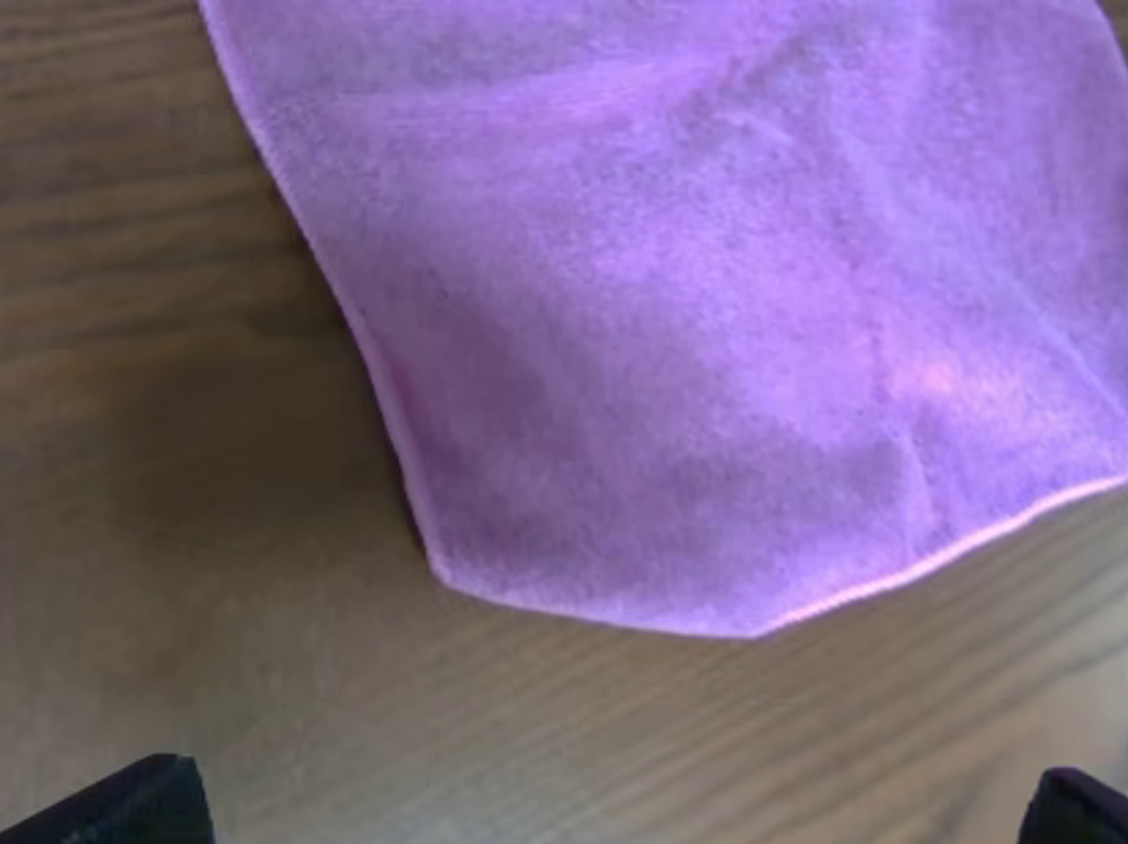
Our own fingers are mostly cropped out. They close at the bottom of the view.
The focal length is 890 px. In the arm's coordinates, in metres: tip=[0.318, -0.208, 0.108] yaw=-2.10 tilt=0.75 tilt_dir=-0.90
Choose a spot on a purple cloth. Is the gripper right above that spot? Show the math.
Purple cloth: pixel (768, 249)
Where the gripper would land: (441, 749)
Error right in the image ≈ 0.080 m
Error up in the image ≈ 0.131 m
Image right, in the arm's axes = (cos(yaw), sin(yaw)) = (cos(-2.10), sin(-2.10)) = (-0.505, -0.863)
Image up, in the arm's axes = (-sin(yaw), cos(yaw)) = (0.863, -0.505)
Move = error right × image right + error up × image up = 0.080 × (-0.505, -0.863) + 0.131 × (0.863, -0.505) = (0.073, -0.135) m
New position = tip + move = (0.318, -0.208) + (0.073, -0.135) = (0.391, -0.343) m
Length of the move = √(0.073² + (-0.135)²) = 0.153 m
Lined up (within 0.02 m)? 0.153 ≥ 0.02, so no
